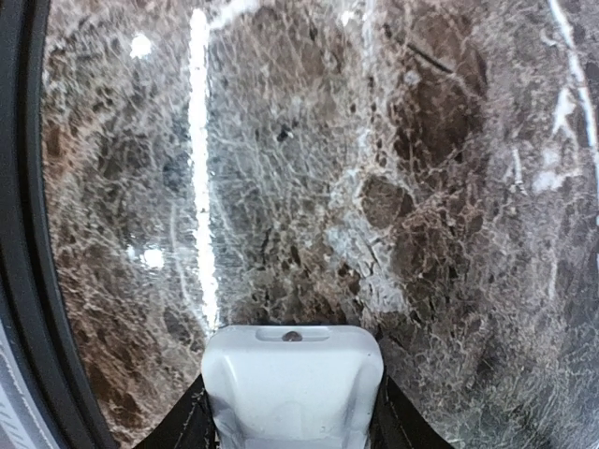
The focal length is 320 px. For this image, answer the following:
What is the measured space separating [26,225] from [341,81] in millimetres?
137

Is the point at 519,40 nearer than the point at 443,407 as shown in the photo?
Yes

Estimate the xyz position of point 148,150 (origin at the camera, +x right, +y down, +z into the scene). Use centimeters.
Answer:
(-4.7, -2.5, 9.7)

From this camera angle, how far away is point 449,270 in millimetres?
100

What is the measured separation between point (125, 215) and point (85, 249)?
0.082 ft

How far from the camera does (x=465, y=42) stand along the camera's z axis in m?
0.083

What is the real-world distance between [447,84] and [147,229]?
0.363 feet

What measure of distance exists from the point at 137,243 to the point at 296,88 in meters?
0.075

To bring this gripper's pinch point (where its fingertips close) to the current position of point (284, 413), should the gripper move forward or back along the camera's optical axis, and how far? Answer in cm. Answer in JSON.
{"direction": "back", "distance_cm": 2.1}

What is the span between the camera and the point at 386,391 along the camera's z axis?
0.075 m

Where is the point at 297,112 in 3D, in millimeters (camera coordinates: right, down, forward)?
(2, -34, 92)

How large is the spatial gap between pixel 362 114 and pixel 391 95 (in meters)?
0.011

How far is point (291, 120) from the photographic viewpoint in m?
0.093

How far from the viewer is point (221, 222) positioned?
0.330 ft

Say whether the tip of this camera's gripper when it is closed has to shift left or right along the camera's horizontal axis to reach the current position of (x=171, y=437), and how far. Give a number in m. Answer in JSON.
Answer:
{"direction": "left", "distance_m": 0.027}

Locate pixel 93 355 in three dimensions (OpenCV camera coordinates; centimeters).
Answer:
(-8.9, 5.9, 11.7)

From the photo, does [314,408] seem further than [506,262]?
No

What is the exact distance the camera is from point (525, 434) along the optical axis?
117 mm

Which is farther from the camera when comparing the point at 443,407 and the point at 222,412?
the point at 443,407

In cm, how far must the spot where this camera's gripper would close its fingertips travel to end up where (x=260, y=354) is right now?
3.0

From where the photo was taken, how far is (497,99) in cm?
8.6

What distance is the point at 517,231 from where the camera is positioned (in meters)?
0.095

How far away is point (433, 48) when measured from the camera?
8.5cm

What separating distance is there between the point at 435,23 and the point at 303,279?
0.096m

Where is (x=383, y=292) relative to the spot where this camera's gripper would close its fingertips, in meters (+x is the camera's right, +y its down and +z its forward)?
(0.031, -0.029, 0.009)
